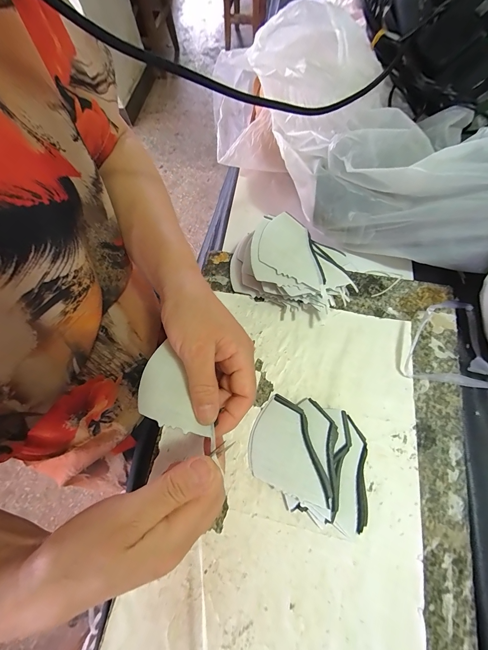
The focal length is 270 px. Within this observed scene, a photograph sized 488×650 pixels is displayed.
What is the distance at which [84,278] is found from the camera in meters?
0.239

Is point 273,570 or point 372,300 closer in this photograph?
point 273,570

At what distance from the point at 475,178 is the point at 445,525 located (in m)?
0.315

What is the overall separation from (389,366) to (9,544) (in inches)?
13.67

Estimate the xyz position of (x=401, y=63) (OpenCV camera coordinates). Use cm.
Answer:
(16.4, -27.3, 28.2)

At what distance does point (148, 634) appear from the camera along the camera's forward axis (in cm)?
22.3

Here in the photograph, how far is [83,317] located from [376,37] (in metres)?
0.416

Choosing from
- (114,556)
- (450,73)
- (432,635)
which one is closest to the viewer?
(114,556)

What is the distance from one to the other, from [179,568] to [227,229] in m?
0.383

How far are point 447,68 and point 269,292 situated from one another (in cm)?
28.2

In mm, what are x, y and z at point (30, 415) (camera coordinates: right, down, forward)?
(-205, 87, 260)

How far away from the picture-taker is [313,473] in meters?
0.242

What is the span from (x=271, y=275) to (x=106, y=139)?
208mm

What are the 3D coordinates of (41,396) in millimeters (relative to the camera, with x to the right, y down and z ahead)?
(-194, 69, 260)

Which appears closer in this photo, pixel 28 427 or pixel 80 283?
pixel 80 283

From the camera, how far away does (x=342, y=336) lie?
305mm

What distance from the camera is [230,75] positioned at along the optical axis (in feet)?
1.335

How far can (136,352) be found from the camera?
1.170 feet

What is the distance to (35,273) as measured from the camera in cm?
21.3

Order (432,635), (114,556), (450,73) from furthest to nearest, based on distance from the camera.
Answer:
1. (450,73)
2. (432,635)
3. (114,556)

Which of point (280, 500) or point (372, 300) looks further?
point (372, 300)

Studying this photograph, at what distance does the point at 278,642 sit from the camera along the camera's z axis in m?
0.219

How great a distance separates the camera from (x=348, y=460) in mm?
253
